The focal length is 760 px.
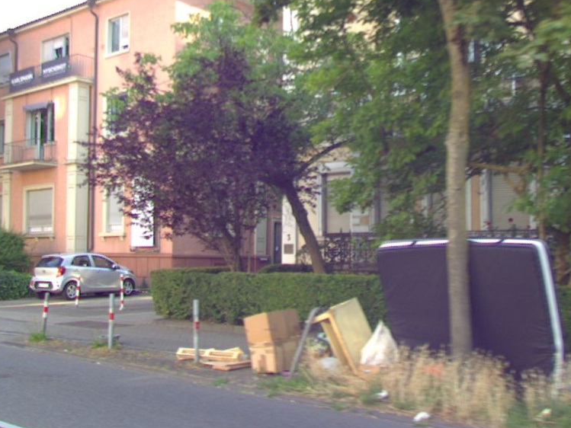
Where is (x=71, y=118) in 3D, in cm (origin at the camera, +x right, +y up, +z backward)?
(-858, 372, -3033)

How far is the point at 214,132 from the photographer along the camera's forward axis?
15148 millimetres

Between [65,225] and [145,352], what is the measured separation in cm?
1902

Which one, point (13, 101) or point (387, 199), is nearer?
point (387, 199)

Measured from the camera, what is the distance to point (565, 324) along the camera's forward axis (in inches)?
306

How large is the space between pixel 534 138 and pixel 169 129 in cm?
714

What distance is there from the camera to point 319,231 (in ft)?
74.6

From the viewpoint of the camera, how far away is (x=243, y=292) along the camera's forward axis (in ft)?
46.8

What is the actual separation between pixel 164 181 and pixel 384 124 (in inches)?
225

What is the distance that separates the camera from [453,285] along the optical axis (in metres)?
8.07

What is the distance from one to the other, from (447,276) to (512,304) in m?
0.77

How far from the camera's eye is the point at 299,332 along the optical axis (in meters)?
10.1

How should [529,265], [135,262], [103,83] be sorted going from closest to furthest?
[529,265] → [135,262] → [103,83]

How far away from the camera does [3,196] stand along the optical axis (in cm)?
3335

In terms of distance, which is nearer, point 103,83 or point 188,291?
point 188,291

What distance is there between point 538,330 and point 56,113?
26747 mm

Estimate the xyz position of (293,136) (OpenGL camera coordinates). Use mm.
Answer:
(184, 1702, -17397)

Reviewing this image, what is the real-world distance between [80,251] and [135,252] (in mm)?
3078

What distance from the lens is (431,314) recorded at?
8.58 metres

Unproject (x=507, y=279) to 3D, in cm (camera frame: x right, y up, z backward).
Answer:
(227, -66, -784)

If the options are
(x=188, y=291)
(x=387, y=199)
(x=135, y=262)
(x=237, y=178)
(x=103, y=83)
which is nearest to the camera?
(x=387, y=199)

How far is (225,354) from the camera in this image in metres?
12.3
